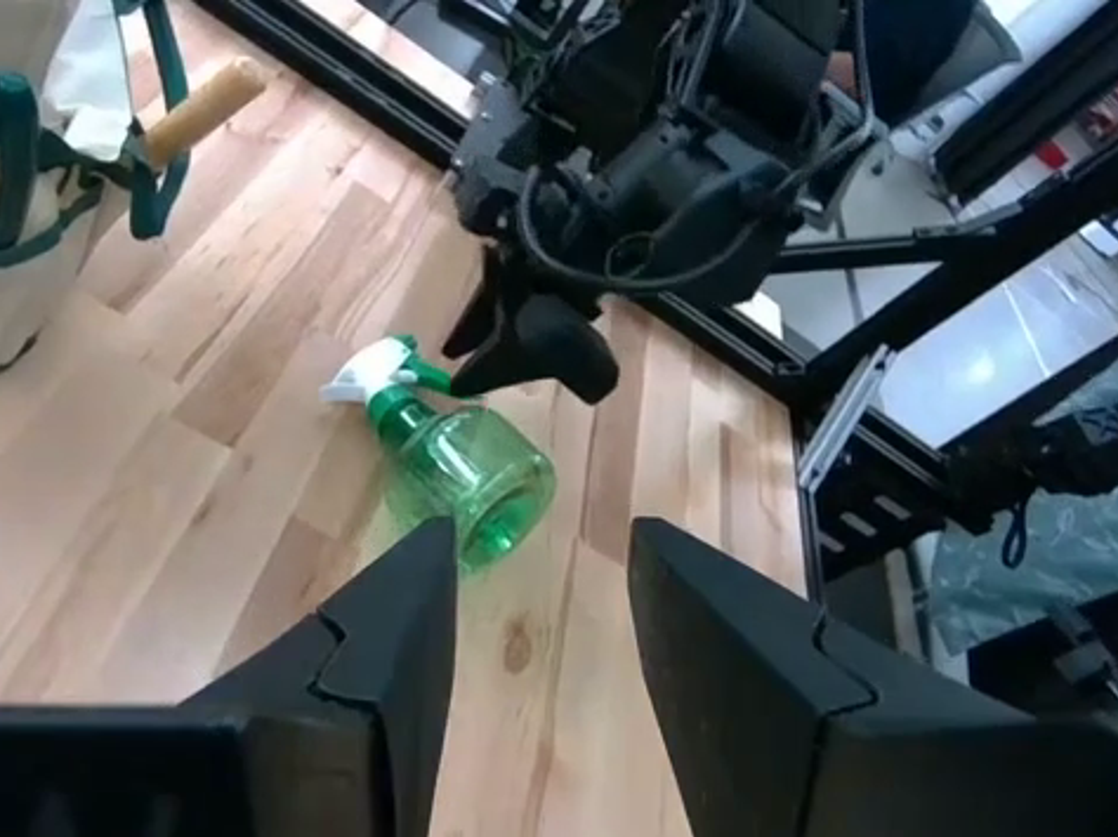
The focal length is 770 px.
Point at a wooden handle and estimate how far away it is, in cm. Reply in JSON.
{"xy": [237, 83], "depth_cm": 32.4}
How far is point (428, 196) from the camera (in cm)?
66.4
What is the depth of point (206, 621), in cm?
36.5
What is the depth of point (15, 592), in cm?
32.9
